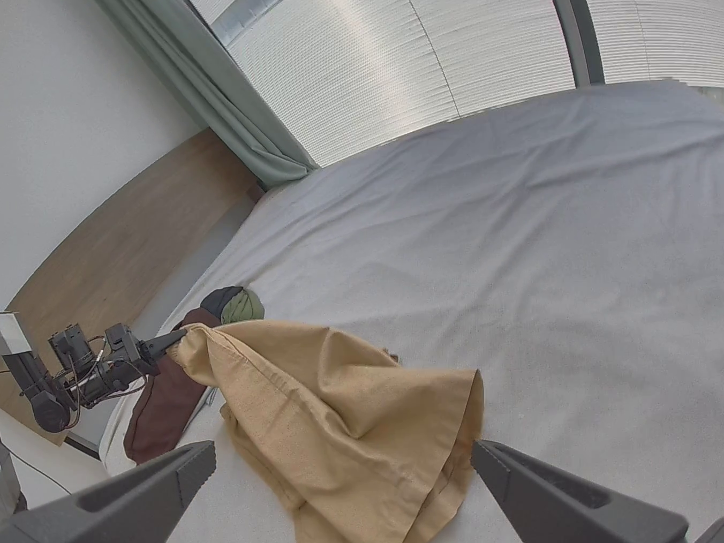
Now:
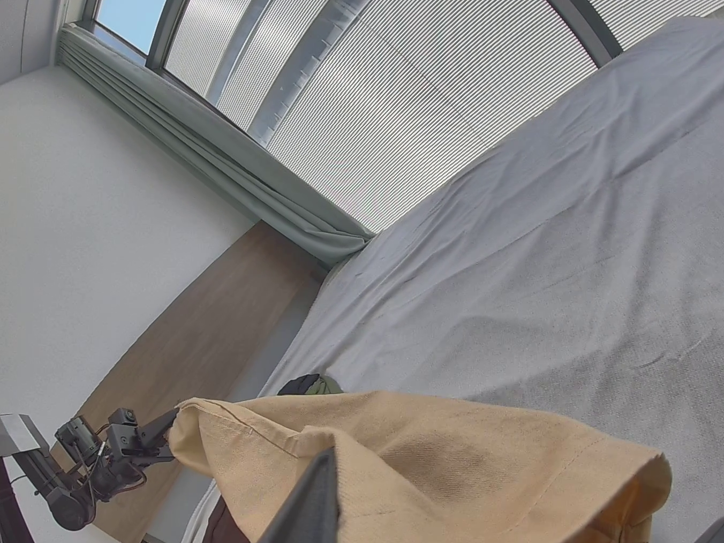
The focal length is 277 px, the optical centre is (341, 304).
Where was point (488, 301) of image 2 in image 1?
[392, 253]
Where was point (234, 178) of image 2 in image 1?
[192, 79]
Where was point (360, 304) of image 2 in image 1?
[289, 230]
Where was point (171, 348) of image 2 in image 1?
[101, 246]
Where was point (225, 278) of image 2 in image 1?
[163, 181]
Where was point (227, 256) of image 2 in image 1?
[169, 158]
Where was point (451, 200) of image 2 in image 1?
[395, 156]
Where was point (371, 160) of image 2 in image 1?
[334, 95]
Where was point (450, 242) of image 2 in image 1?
[380, 196]
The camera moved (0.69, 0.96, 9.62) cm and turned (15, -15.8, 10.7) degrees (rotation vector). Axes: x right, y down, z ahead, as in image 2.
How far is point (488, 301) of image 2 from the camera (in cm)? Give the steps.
In image 1: (392, 253)
Lens distortion: too large to triangulate
Depth ≈ 39.1 cm
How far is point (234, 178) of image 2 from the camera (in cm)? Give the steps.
In image 1: (192, 79)
Lens distortion: too large to triangulate
Depth ≈ 124.1 cm
